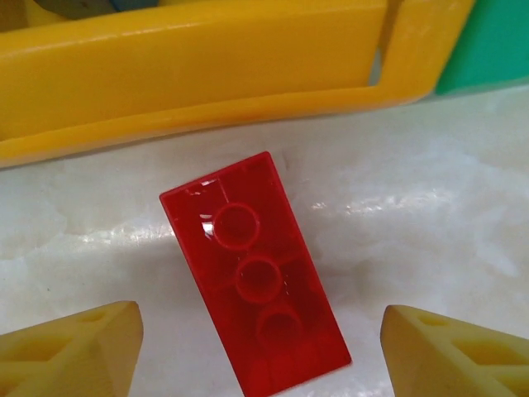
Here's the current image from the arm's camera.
From the wrist camera's point of view, how high or low is the orange-yellow container located at column 191, row 74 relative to the gripper's aim (cm)? Answer: up by 6.6 centimetres
If the end effector should aim straight at the red lego located at column 257, row 274, what in-plane move is needed (cm)? Answer: left by 0.1 centimetres and up by 1.6 centimetres
lateral delta fingertips to the orange-yellow container located at column 191, row 74
Answer in cm. Answer: left by 1.5 centimetres
